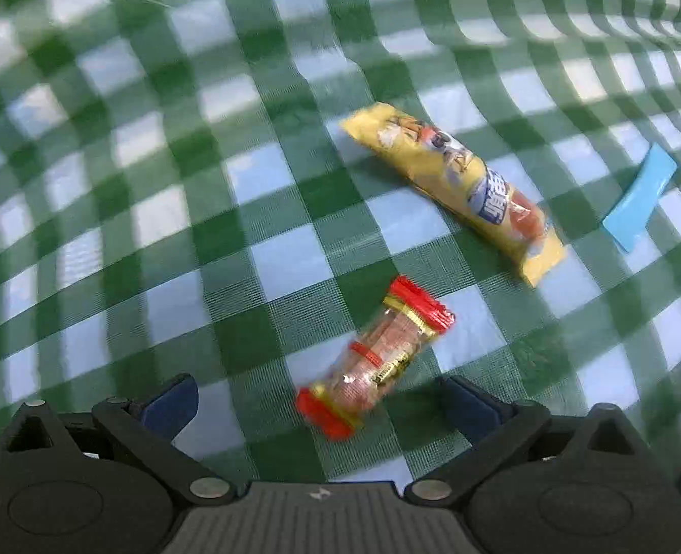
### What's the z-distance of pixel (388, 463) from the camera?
Its depth is about 12.9 cm.

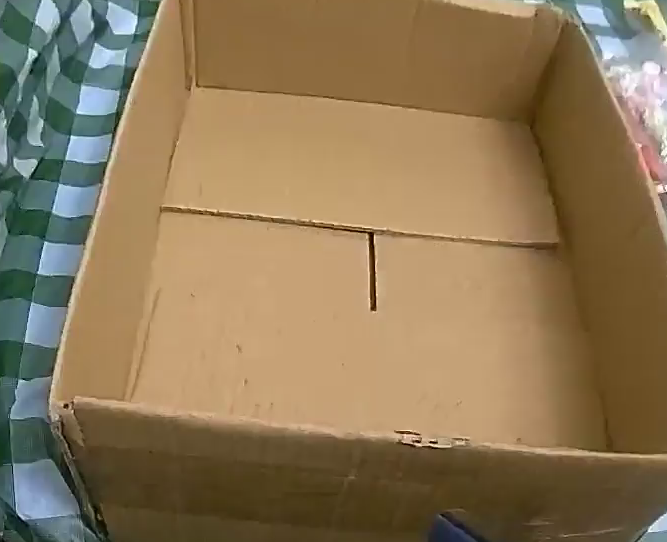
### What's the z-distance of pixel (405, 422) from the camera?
Its depth is about 34.0 cm.

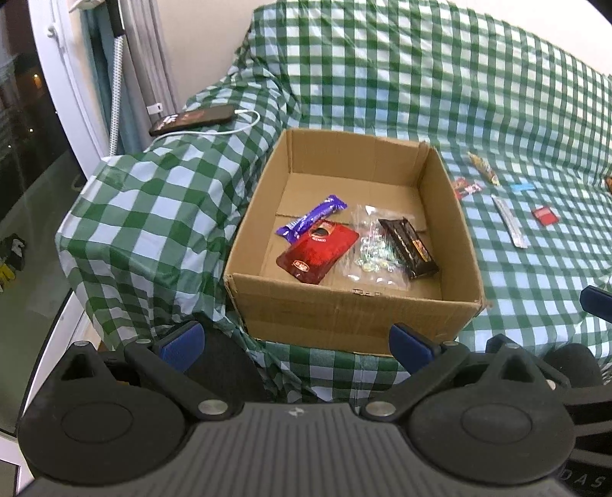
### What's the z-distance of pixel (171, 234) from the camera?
Its depth is about 29.9 cm.

